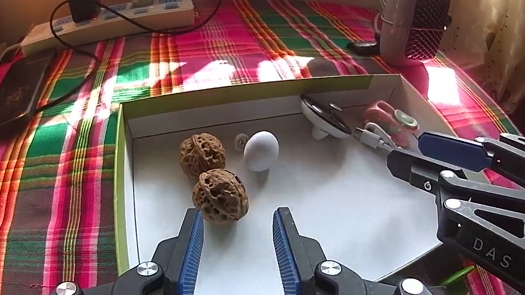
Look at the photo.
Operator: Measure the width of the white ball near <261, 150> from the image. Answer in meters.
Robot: Just about 0.023 meters.
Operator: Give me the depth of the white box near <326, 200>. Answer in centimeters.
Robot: About 16.9 centimeters from the camera.
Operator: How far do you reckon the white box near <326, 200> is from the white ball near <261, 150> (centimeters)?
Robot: Around 5.4 centimeters.
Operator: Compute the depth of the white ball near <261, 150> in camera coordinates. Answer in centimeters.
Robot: Its depth is about 16.7 centimeters.
